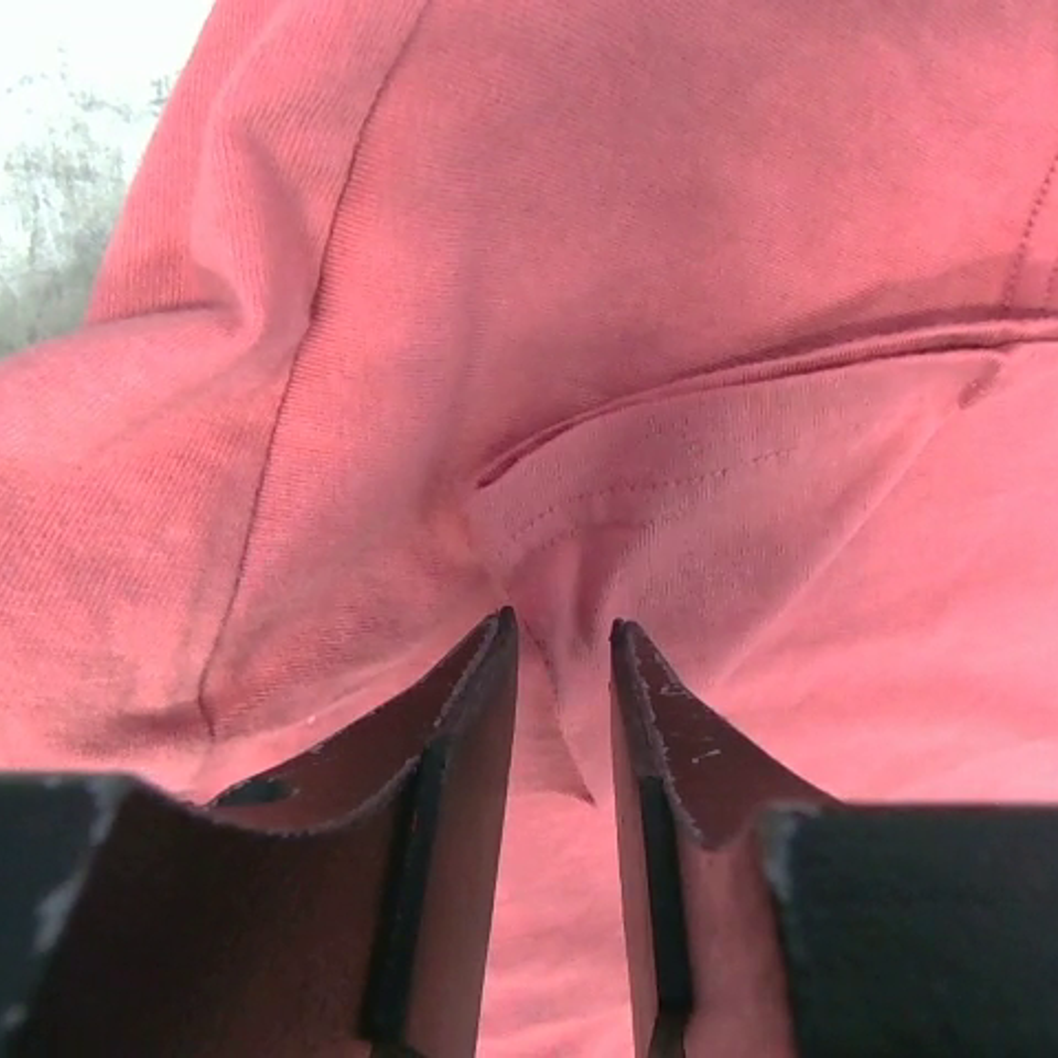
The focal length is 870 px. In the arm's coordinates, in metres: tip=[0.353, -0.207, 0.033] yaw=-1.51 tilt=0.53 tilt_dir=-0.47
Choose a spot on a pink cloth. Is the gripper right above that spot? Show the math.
Pink cloth: pixel (735, 325)
Where the gripper would land: (550, 612)
Gap right in the picture ≈ 0.033 m
Gap up in the picture ≈ 0.050 m
Picture right, in the arm's axes = (cos(yaw), sin(yaw)) = (cos(-1.51), sin(-1.51)) = (0.061, -0.998)
Picture up, in the arm's axes = (-sin(yaw), cos(yaw)) = (0.998, 0.061)
Move = gap right × picture right + gap up × picture up = 0.033 × (0.061, -0.998) + 0.050 × (0.998, 0.061) = (0.052, -0.030) m
Goal = tip + move = (0.353, -0.207) + (0.052, -0.030) = (0.405, -0.237) m
Distance to move = √(0.052² + (-0.030)²) = 0.060 m
Lined up (within 0.02 m)? 0.060 ≥ 0.02, so no
